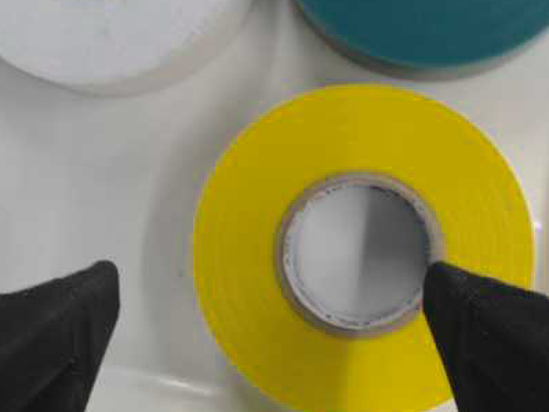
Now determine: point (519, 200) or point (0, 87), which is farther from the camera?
point (0, 87)
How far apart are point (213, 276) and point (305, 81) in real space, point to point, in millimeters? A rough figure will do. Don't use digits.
fifty-two millimetres
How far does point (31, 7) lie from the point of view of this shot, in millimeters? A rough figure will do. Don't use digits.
one hundred ninety-eight millimetres
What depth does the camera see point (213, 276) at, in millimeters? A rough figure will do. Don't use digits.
one hundred ninety-four millimetres
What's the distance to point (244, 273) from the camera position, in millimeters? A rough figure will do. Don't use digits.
one hundred ninety-three millimetres
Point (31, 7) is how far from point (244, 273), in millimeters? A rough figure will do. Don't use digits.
seventy-seven millimetres
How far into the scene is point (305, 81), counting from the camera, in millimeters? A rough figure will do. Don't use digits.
two hundred ten millimetres
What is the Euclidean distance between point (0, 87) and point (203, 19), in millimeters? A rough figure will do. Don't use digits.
sixty millimetres
